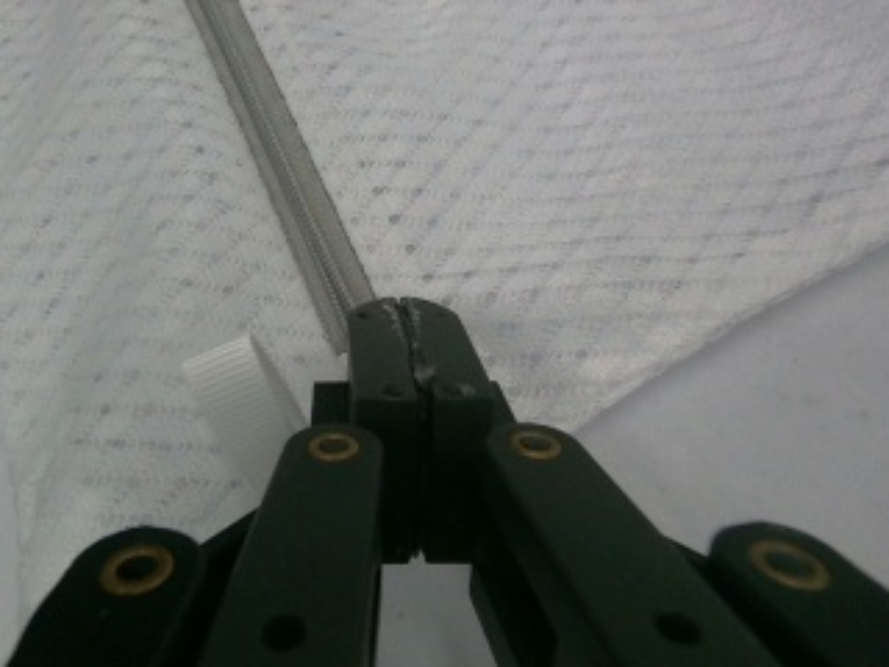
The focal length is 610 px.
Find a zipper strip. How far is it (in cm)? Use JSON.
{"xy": [320, 248], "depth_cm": 12.5}
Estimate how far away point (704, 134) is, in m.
0.12
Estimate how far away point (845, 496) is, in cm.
9.6
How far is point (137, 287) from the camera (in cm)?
13.2
